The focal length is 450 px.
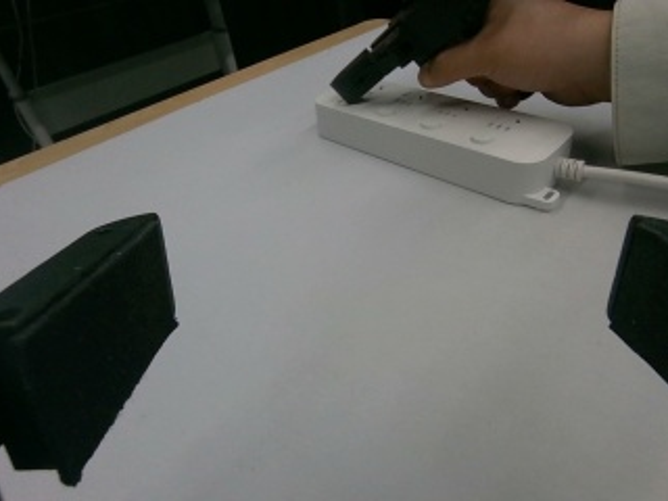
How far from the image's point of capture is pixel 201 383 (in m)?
0.222

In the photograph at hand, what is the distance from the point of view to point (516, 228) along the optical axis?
278 millimetres

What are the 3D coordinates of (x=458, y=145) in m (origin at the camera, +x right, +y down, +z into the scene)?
(0.084, -0.071, 0.303)

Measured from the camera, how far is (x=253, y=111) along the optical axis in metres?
0.474

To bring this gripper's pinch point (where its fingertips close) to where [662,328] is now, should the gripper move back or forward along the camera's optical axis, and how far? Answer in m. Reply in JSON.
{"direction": "back", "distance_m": 0.032}

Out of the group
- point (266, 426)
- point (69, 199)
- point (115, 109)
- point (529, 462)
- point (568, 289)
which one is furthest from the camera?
point (115, 109)

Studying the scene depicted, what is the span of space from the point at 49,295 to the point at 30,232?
0.345 meters

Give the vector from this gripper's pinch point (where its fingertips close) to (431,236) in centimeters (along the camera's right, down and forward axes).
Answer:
(4.5, -1.1, 17.1)

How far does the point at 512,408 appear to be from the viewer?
0.188 meters

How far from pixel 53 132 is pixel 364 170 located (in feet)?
5.402

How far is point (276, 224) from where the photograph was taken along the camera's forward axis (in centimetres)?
31.4

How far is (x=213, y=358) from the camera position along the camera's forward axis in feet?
0.763

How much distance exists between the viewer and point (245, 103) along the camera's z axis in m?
0.498

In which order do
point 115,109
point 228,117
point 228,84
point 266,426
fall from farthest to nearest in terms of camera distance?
point 115,109, point 228,84, point 228,117, point 266,426

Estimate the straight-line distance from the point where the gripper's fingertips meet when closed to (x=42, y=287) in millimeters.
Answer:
73

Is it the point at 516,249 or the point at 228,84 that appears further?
the point at 228,84

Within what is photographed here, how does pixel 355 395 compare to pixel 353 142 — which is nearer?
pixel 355 395

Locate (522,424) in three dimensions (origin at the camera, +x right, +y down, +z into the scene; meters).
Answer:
(0.078, 0.072, 0.182)

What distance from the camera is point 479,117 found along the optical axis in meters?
0.328

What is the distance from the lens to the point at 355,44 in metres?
0.619

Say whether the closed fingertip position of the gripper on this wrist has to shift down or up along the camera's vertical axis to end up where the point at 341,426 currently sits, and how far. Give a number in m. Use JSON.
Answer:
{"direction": "down", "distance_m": 0.073}

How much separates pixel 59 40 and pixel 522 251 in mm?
1972

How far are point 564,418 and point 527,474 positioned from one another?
0.030 metres

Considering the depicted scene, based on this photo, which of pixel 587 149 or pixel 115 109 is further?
pixel 115 109

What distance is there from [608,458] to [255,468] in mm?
138

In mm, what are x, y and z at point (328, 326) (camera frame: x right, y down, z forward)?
(-2, 40, 238)

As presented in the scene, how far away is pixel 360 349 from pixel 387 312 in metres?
0.028
